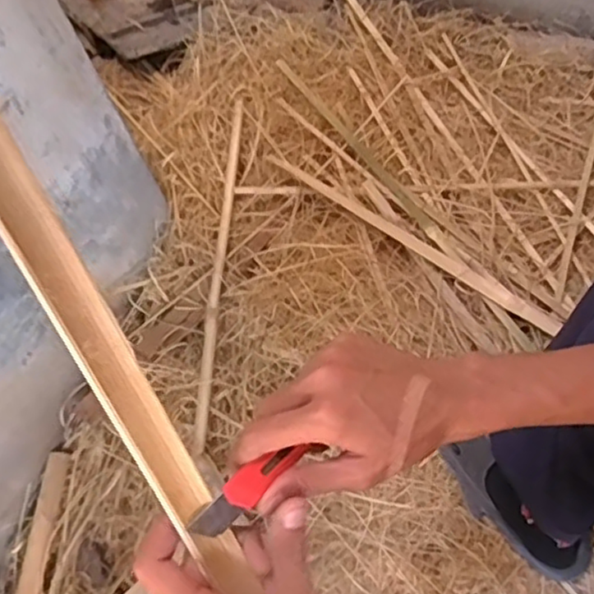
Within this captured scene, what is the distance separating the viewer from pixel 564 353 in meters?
0.418

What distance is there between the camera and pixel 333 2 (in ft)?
4.522

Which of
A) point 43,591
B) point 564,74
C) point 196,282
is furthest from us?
point 564,74

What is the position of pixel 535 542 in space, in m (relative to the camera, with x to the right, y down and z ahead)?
(0.310, 0.320, 0.790)

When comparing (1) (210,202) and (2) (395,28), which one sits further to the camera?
(2) (395,28)

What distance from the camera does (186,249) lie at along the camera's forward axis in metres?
1.106

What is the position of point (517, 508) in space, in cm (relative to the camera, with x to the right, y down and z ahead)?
(27.6, 26.5, 76.5)

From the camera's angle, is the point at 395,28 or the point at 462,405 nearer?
the point at 462,405

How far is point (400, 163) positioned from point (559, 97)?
0.361 m

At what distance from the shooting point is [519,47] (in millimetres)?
1240

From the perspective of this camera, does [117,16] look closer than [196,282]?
No

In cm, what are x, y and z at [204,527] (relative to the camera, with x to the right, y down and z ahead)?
(-5.2, 13.5, 38.4)

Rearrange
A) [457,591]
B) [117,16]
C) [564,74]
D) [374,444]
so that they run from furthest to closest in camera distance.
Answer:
[117,16] → [564,74] → [457,591] → [374,444]

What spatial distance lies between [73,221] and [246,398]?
354mm

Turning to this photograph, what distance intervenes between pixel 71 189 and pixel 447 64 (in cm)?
75.6

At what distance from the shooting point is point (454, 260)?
1.004m

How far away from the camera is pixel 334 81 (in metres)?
1.253

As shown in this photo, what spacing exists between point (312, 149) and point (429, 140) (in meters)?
0.218

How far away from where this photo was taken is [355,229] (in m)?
1.079

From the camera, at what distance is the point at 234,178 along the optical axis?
1.169 meters

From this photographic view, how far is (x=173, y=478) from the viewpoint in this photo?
0.376 m

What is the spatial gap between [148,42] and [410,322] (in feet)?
2.723

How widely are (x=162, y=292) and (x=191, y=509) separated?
0.715 meters
